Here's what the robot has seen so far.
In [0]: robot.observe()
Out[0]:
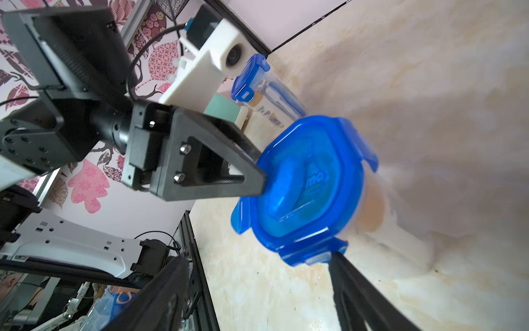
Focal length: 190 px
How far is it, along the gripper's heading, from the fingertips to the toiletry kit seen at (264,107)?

~29.4 cm

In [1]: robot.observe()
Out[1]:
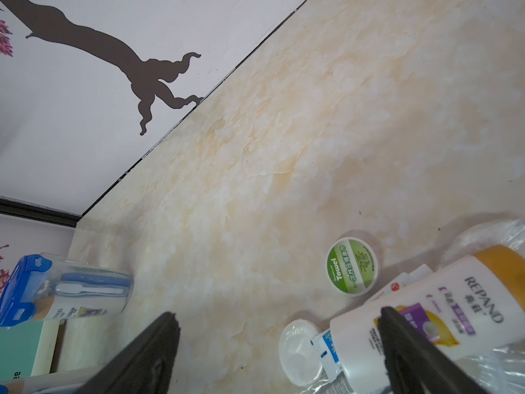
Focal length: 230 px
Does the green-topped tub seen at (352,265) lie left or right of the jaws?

Right

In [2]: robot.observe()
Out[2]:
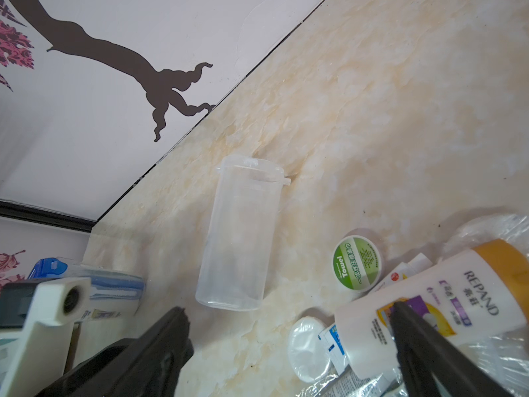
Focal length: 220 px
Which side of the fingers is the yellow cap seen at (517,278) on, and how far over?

Right 13.5 cm

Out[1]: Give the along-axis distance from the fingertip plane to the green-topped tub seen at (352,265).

~9.4 cm

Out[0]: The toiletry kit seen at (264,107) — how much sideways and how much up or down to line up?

Right 0.9 cm, then up 1.2 cm

